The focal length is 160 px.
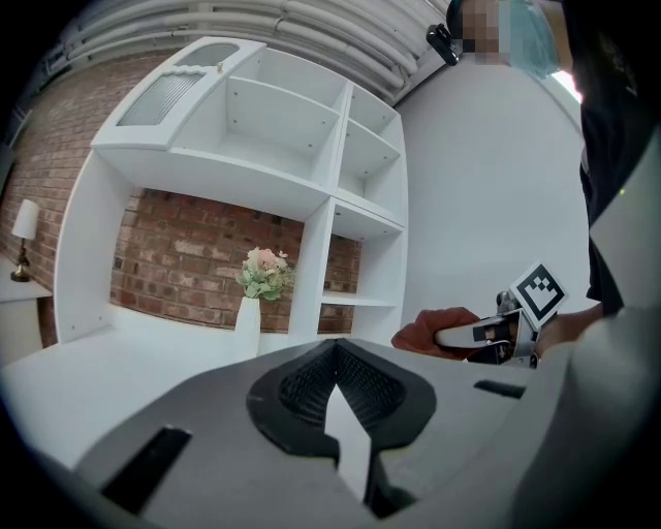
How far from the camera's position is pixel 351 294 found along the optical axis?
25.42 inches

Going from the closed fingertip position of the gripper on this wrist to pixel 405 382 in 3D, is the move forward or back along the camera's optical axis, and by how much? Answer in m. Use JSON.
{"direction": "back", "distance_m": 0.057}

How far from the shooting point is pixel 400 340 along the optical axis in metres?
0.223

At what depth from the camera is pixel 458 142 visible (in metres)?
0.600

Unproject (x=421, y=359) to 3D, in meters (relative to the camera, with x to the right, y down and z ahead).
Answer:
(0.049, 0.053, 0.071)

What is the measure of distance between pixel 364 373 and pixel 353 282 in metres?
0.695

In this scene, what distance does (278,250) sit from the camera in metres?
0.611

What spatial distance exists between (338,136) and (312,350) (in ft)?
1.770

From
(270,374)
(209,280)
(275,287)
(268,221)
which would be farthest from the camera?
(268,221)

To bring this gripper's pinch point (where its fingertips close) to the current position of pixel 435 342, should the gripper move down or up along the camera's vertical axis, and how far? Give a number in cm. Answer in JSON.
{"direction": "down", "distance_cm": 6.8}

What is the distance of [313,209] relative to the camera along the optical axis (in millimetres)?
465

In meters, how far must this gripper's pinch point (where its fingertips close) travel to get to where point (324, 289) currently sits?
0.589

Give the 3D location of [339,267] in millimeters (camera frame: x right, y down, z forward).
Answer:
(30, 19, 731)

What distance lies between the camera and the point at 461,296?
1.846 feet

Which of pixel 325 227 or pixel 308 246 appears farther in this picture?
pixel 308 246

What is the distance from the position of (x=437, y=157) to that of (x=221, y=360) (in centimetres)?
143.0

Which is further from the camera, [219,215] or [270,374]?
[219,215]

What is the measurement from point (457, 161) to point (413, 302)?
806 millimetres

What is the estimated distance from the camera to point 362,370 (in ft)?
0.253

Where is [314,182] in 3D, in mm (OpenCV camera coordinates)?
(-62, -273, 492)

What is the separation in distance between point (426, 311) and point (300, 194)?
38.8 cm

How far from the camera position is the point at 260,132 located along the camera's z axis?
1.605ft

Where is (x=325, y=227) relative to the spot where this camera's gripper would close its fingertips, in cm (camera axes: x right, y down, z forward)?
(-2.5, -13.9, 26.1)

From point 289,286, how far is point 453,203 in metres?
0.877

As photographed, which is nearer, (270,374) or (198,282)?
(270,374)

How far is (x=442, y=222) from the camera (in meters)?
0.691

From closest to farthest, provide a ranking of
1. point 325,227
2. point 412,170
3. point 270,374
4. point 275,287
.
point 270,374
point 325,227
point 275,287
point 412,170
